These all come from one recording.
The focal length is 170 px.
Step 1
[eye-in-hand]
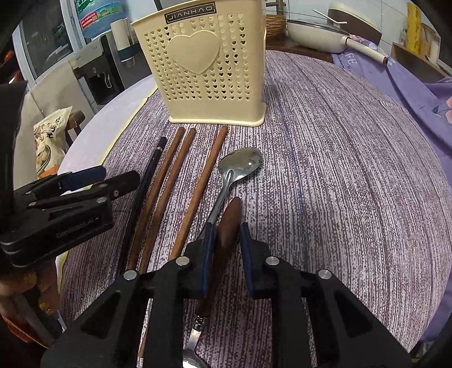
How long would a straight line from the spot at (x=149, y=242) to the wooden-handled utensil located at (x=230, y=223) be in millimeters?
The vector from the spot at (x=149, y=242) to the wooden-handled utensil located at (x=230, y=223) has a length of 71 millimetres.
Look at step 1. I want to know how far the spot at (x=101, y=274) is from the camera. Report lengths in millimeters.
The scene depth at the spot at (x=101, y=274) is 114 millimetres.
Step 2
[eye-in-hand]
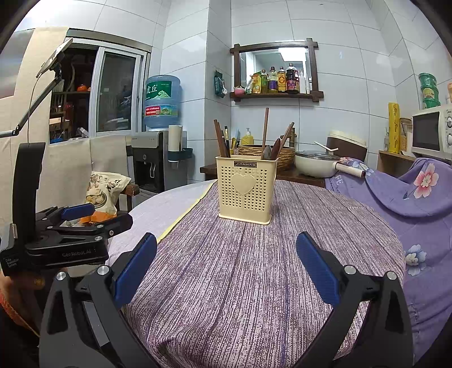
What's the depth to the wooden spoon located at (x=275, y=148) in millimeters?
The wooden spoon located at (x=275, y=148) lies at roughly 363 millimetres from the camera.
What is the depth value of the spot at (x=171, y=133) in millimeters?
The distance from the camera to the spot at (x=171, y=133) is 1019 millimetres.
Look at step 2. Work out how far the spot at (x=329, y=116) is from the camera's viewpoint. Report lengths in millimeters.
The distance from the camera to the spot at (x=329, y=116) is 1091 millimetres.
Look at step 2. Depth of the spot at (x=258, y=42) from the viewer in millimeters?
The spot at (x=258, y=42) sits 1164 millimetres from the camera.
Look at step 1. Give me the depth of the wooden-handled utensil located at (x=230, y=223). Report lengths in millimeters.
The distance from the camera to the wooden-handled utensil located at (x=230, y=223) is 120 millimetres.
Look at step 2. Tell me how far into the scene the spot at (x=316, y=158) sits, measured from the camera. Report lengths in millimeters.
The picture puts the spot at (x=316, y=158) at a depth of 826 millimetres.
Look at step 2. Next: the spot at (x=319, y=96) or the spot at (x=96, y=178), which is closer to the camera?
Weighing the spot at (x=319, y=96) against the spot at (x=96, y=178) for camera distance, the nearer is the spot at (x=96, y=178).
